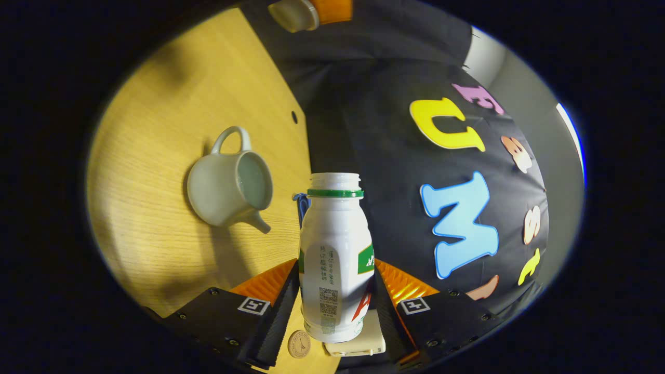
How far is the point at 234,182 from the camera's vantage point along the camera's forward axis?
0.106 meters

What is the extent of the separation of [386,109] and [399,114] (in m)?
0.070

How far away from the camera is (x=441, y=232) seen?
456mm

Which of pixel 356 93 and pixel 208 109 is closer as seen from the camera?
pixel 208 109

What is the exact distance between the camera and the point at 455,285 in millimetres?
387

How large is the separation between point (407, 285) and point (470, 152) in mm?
705

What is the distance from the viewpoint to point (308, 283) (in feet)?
0.331

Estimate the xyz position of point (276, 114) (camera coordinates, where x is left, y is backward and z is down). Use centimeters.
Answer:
(18.6, -47.7, -28.8)

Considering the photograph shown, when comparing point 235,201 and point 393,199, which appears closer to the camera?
point 235,201

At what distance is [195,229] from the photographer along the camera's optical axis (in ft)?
0.418

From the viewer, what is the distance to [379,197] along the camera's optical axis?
0.547 m

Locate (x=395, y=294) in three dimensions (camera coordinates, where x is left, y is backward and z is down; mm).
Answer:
(-38, -77, 72)

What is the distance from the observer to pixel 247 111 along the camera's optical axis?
0.300m

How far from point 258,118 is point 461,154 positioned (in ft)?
2.349

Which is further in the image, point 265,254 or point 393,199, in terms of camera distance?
point 393,199

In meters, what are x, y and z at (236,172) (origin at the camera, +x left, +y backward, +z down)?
(0.070, -0.106, -0.015)

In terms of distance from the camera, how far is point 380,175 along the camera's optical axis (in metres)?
0.570

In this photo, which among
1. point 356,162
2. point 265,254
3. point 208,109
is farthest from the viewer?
point 356,162

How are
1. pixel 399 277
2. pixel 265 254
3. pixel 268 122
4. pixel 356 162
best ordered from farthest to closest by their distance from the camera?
pixel 356 162, pixel 268 122, pixel 265 254, pixel 399 277

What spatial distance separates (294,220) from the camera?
1.370ft

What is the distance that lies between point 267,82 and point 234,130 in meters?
0.502

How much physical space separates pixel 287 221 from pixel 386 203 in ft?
1.087

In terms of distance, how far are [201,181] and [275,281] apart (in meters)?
0.111
